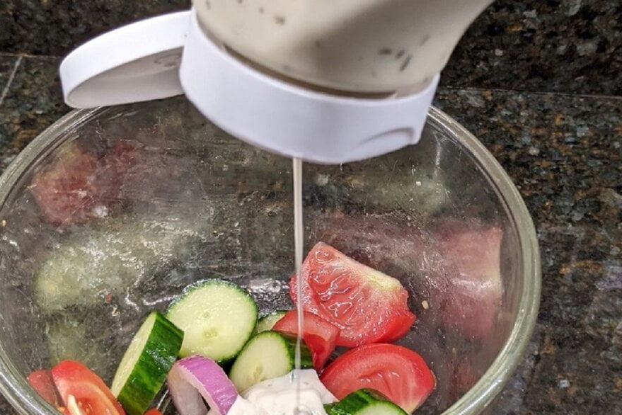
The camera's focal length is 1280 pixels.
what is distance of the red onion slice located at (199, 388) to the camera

49.7 cm

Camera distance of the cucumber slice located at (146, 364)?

48.9 cm

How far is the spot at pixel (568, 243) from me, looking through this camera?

57.3 cm

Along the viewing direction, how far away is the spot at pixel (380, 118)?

34.5 cm

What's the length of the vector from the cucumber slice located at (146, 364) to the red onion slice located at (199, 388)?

2.4 cm

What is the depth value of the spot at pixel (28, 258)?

48.7 cm

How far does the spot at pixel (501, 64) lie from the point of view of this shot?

62.5 cm

